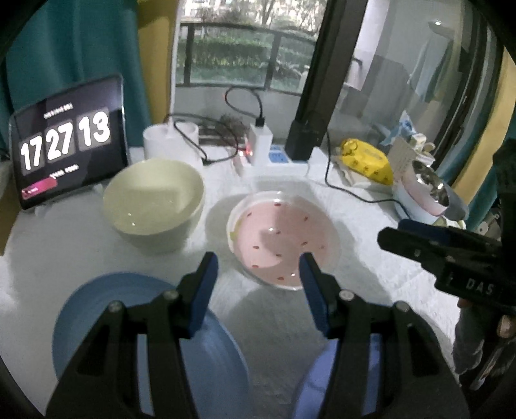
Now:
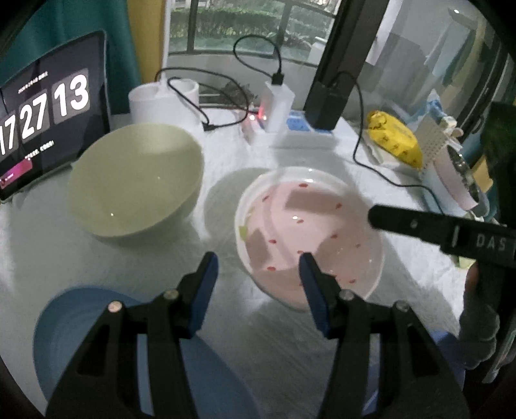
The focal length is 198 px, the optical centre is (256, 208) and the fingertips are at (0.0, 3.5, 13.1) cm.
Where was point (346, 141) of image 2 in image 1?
[320, 169]
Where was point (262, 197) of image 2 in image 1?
[247, 213]
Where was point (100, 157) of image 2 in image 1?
[124, 183]
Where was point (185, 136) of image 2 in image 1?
[190, 170]
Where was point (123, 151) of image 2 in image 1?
[142, 180]
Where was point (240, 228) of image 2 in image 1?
[231, 235]
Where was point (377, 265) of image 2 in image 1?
[336, 263]
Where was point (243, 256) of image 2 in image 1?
[234, 257]
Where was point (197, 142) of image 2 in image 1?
[199, 175]
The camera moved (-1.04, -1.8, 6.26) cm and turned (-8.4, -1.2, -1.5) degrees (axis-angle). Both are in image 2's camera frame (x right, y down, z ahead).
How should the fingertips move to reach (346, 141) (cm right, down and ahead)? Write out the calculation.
Same point in image 1: (320, 169)
Lens distortion: too large to triangulate
Estimated depth: about 28.4 cm
Right of the camera: about 14.6 cm
Down from the camera: about -10.7 cm
From the fingertips = (right, down, depth) - fingertips = (14.6, -10.7, 28.4) - (0.0, 3.5, 13.1) = (14.6, -14.2, 15.3) cm
Between the fingers? no
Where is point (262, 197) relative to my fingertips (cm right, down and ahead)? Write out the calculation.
Same point in image 1: (247, 213)
Lens distortion: small
Without the rotation = (247, 213) rotated by (8.4, 1.2, 1.5) degrees = (251, 184)
Disparity in y = 184 - 197 = -13 px
Pixels from centre = 184 - 208 = -24 px
Depth = (focal length * move down - pixels from centre * move ahead) / disparity = (198 * (-1.8) - (-24) * 6.26) / (-13) = (-356.4 - (-150.24)) / (-13) = -206.16 / (-13) = 15.9 cm
Right of the camera = (x - centre x) * depth / focal length = (262 - 256) * 15.9 / 198 = 0.5 cm
Down from the camera = (y - centre y) * depth / focal length = (197 - 208) * 15.9 / 198 = -0.9 cm
From the fingertips = (right, down, depth) - fingertips = (0.5, -0.9, 15.9) - (0.0, 3.5, 13.1) = (0.5, -4.4, 2.8) cm
Between the fingers? no
